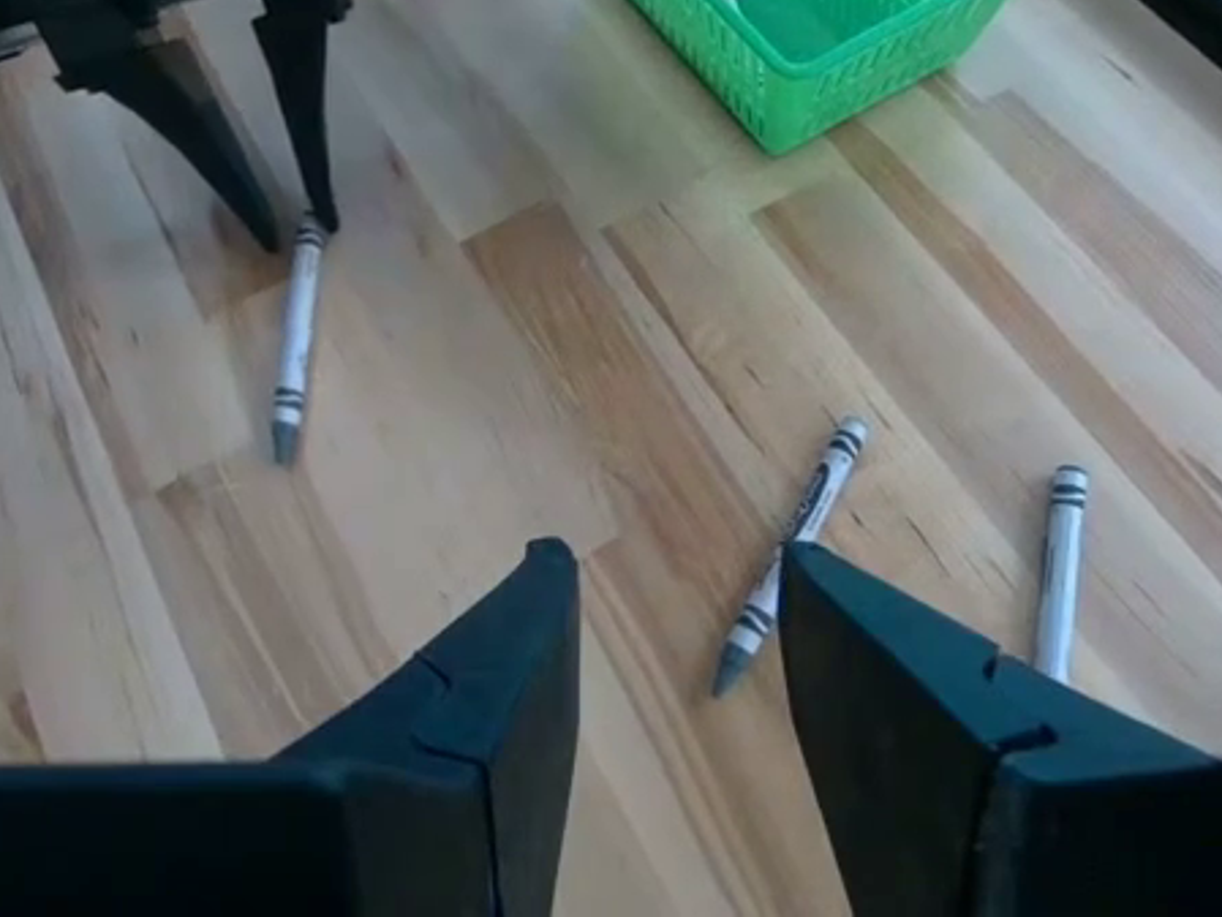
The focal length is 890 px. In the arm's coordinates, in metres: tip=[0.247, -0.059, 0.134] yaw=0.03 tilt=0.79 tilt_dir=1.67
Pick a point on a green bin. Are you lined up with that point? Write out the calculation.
Green bin: at (926, 4)
Where the gripper would land if it went straight down: (680, 717)
Error right in the picture: about 0.080 m
Error up in the picture: about 0.200 m
Picture right, in the arm's axes = (cos(yaw), sin(yaw)) = (cos(0.03), sin(0.03)) = (1.000, 0.030)
Picture up, in the arm's axes = (-sin(yaw), cos(yaw)) = (-0.030, 1.000)
Move = error right * picture right + error up * picture up = 0.080 * (1.000, 0.030) + 0.200 * (-0.030, 1.000) = (0.074, 0.202) m
Target = tip + move = (0.247, -0.059) + (0.074, 0.202) = (0.321, 0.143) m
Length of the move = sqrt(0.074^2 + 0.202^2) = 0.215 m
Lined up (within 0.02 m)? 0.215 >= 0.02, so no
